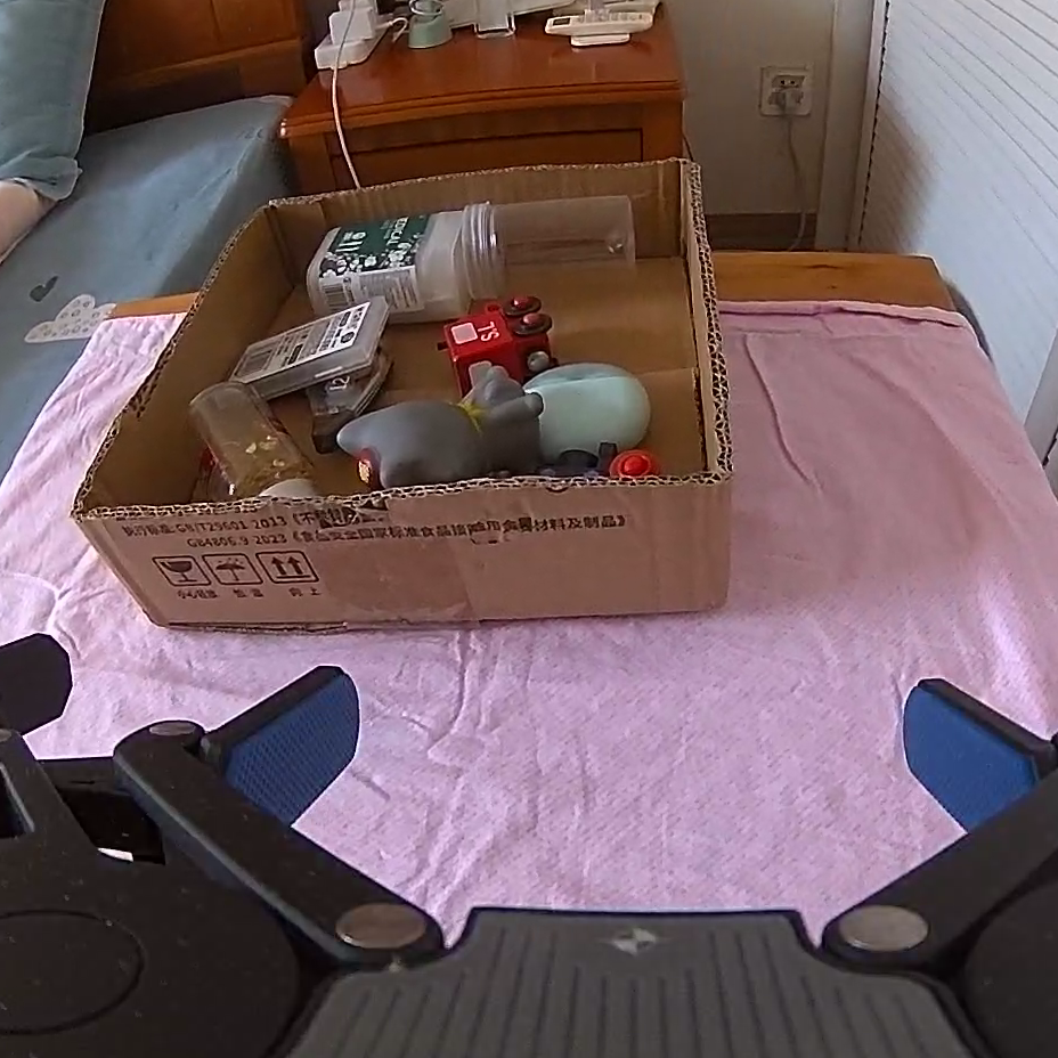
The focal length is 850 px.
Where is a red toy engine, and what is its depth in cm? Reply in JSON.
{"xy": [506, 331], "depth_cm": 38.2}
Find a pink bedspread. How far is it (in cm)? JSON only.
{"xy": [716, 758], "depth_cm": 28.7}
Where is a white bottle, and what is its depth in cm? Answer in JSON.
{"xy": [494, 17], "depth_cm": 100.9}
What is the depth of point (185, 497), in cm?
35.6
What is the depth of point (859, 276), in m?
0.488
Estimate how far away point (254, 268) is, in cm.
42.9
